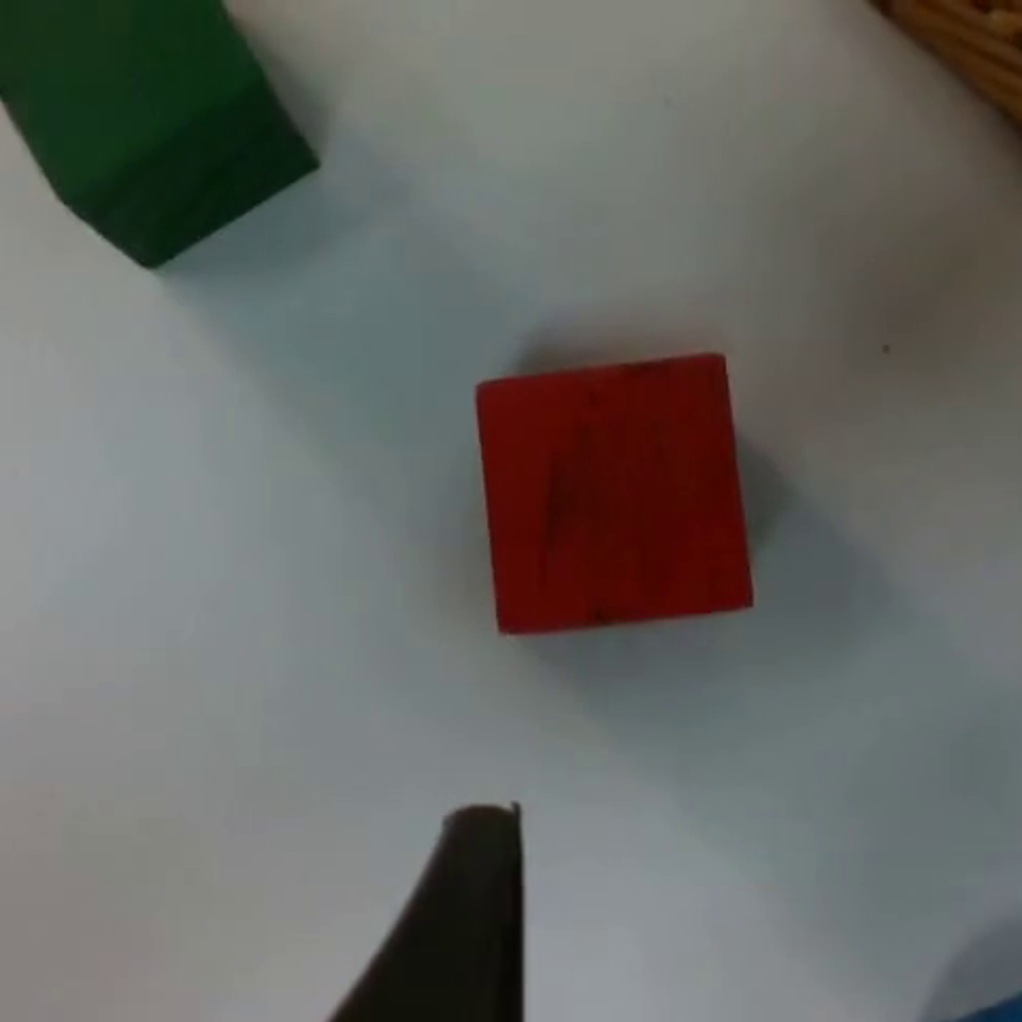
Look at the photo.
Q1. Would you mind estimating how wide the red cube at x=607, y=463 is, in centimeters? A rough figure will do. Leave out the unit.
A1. 5

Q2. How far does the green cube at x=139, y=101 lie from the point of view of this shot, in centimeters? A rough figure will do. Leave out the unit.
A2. 26

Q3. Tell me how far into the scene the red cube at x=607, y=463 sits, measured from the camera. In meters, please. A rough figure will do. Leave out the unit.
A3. 0.24

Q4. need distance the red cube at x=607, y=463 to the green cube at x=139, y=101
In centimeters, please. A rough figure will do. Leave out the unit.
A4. 12

